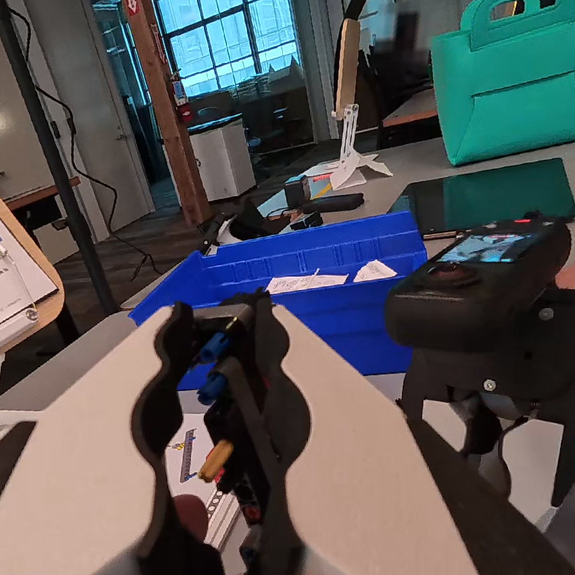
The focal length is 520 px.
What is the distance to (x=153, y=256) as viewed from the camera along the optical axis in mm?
4444

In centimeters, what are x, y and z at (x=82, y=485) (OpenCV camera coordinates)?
(-3.2, 3.1, 7.4)

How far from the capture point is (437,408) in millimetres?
287

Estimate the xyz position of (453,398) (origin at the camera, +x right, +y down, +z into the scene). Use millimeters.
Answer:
(89, 64, 288)

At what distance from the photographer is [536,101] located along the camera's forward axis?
4.032 feet

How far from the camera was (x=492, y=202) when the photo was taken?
95.0cm

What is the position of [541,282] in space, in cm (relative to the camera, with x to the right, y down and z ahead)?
(10.6, 0.2, 23.7)

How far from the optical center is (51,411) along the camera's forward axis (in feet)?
0.295

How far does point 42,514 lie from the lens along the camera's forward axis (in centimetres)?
6.8

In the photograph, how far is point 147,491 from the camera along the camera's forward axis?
7.4 centimetres

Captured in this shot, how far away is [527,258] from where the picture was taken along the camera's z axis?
228 mm

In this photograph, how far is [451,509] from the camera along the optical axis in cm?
7.7
